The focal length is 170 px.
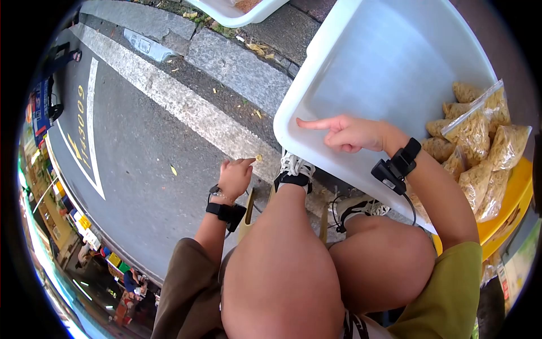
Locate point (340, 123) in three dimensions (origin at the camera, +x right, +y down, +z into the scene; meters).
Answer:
(0.091, -0.082, 0.257)

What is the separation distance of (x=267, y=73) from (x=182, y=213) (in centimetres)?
104.3

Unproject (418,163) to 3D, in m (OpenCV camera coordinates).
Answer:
(0.191, -0.016, 0.191)

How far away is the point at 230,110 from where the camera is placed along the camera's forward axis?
581mm

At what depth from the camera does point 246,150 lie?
0.668m

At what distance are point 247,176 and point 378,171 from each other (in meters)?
0.297

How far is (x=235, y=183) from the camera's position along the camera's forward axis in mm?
387

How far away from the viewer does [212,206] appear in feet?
1.145

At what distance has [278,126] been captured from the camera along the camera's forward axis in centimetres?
25.0

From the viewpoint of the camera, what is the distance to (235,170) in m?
0.413

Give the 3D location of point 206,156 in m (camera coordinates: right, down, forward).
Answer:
(-0.340, -0.080, 0.711)

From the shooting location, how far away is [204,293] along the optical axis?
0.185 m

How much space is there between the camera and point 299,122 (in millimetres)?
293

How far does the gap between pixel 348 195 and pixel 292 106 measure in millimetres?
600

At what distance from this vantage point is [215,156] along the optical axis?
707mm
